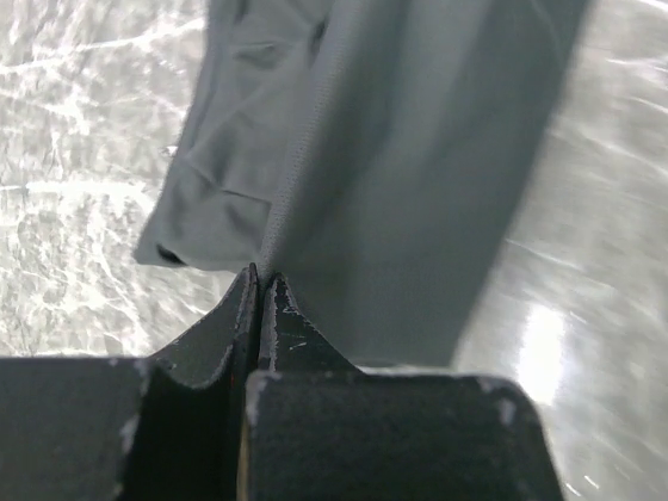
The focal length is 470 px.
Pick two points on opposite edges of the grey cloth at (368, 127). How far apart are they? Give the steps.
Real size ≈ 22.1 cm
Opposite edges: (198, 83), (528, 170)
Size in the image = sqrt((528 - 198)^2 + (170 - 83)^2) = 341 px
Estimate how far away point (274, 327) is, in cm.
9.6
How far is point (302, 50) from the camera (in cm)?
30.8
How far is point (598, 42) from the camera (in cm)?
26.7
